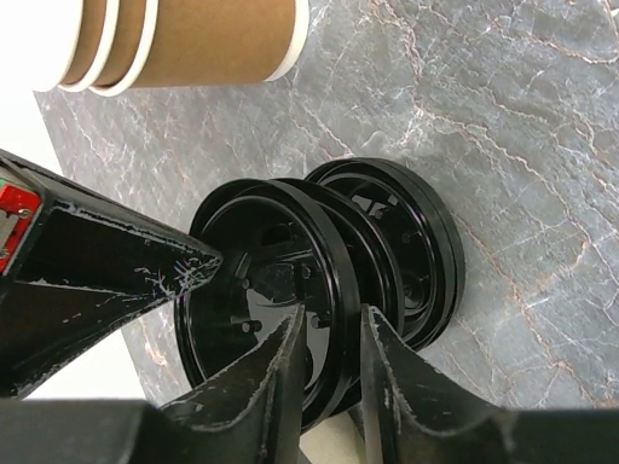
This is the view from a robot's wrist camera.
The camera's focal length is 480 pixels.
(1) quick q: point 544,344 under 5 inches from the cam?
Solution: nope
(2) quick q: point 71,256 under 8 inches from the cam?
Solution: yep
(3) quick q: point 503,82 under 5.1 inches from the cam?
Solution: nope
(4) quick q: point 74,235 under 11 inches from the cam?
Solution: yep
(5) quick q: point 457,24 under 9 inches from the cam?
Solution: yep
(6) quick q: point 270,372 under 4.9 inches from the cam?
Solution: yep
